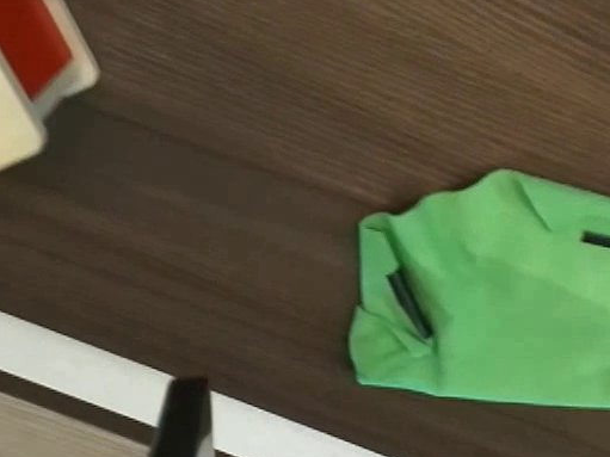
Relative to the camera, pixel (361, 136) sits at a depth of fifty-one centimetres.
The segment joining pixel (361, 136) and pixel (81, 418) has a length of twenty-three centimetres.
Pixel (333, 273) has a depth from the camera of fifty-four centimetres.
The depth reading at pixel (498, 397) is fifty-six centimetres.
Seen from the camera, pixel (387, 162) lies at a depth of fifty-one centimetres.
